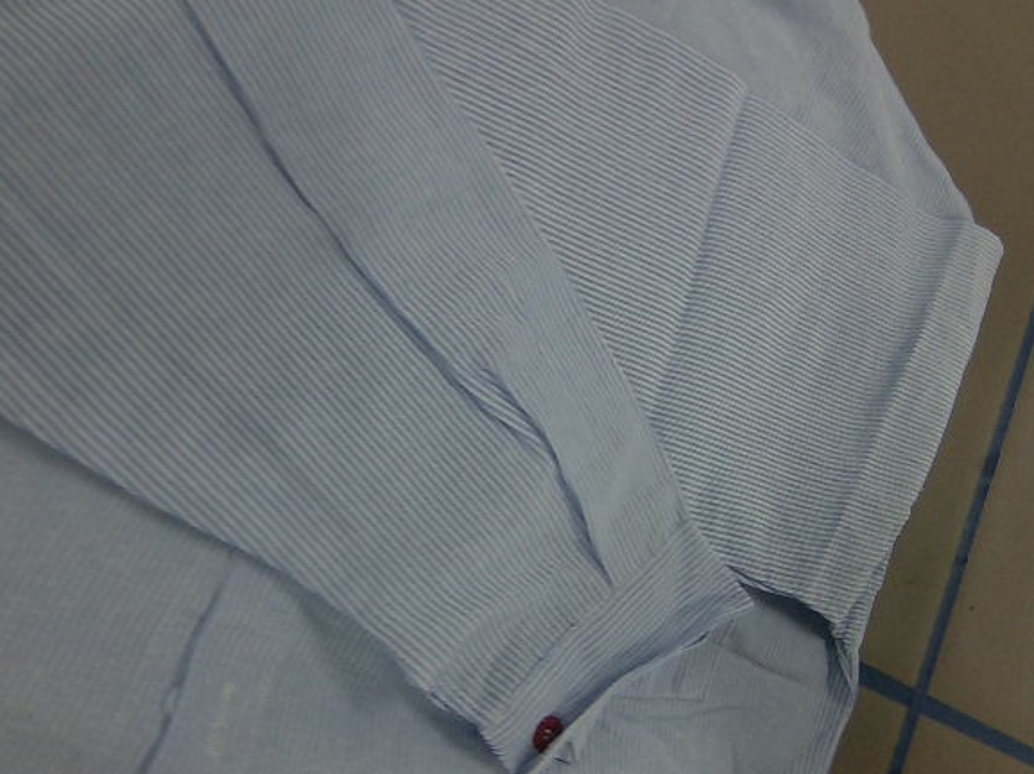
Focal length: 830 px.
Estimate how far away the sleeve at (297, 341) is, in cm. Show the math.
Physical size: about 15.6 cm
Opposite edges: (95, 472), (513, 204)
Size in pixels = sqrt((513 - 95)^2 + (472 - 204)^2) = 497 px
Depth = focal length * physical size / size in pixels = 830 * 15.6 / 497 = 26.1 cm
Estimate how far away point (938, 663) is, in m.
0.426
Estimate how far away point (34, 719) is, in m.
0.220
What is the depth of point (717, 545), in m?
0.341
